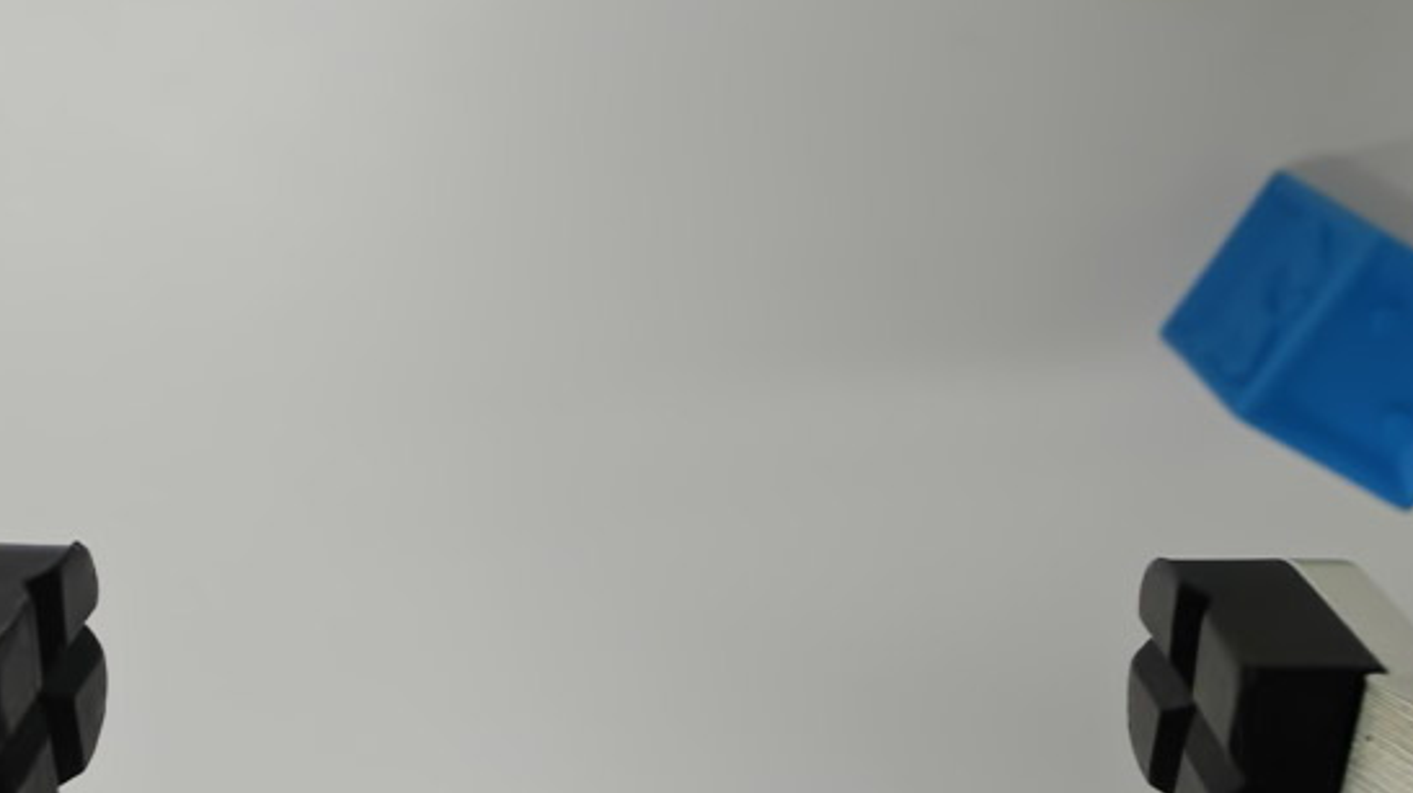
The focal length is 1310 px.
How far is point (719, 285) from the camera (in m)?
0.360
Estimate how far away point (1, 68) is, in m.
0.341
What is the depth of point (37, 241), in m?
0.355
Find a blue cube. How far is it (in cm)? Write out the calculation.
Position in the image: (1316, 321)
Endpoints: (1280, 439), (1401, 240)
Span in the image = √((1401 − 1280)² + (439 − 240)²) = 233 px
True span ≈ 5.4 cm
Distance from the camera = focal length × true span / span in the image = 1310 × 5.4 / 233 = 30.4 cm
